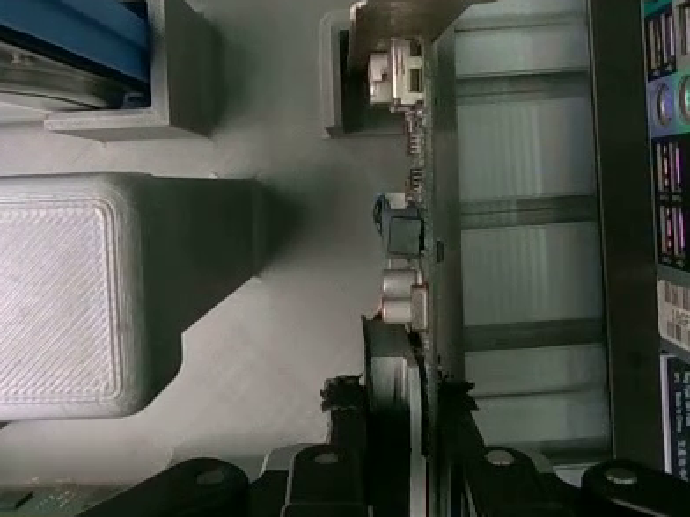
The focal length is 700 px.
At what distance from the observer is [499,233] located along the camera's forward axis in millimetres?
219

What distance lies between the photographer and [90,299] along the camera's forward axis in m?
0.08

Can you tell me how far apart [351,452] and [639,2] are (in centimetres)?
15.5

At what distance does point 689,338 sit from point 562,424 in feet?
0.18

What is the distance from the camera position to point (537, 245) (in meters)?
0.22

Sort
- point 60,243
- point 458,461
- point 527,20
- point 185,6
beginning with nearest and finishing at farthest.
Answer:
point 60,243 < point 458,461 < point 185,6 < point 527,20

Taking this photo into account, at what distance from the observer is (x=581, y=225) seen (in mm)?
216

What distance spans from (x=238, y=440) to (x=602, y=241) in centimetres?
12.8

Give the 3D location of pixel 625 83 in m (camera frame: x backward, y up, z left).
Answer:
(-0.195, 0.051, -0.081)

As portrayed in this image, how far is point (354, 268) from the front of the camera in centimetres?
21.8

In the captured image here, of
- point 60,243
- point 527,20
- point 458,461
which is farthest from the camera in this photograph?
point 527,20

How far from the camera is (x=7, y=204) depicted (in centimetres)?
7.8

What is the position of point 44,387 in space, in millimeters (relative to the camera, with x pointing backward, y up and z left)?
(-80, -14, 34)

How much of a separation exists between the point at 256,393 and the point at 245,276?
43mm

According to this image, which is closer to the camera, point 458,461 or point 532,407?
point 458,461

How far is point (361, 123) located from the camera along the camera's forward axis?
20.2cm

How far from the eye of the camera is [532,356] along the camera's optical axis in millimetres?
223

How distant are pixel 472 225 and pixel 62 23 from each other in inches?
5.32

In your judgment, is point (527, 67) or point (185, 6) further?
point (527, 67)

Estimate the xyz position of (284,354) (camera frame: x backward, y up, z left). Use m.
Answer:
(-0.222, -0.030, 0.019)

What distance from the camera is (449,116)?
213mm

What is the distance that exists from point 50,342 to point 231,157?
0.468 feet

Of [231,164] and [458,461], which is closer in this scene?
[458,461]
